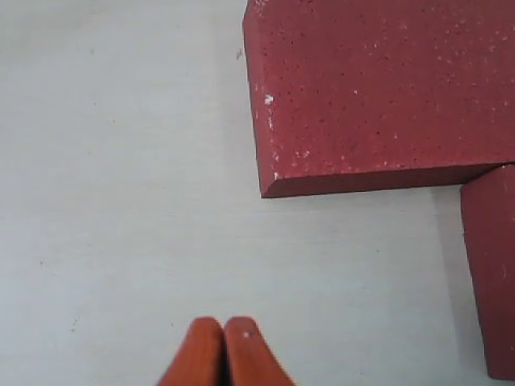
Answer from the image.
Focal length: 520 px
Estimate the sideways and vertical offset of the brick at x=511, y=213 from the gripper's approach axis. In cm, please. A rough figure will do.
right: 16; down: 3
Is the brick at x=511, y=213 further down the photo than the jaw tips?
no
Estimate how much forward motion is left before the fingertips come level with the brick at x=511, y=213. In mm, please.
169
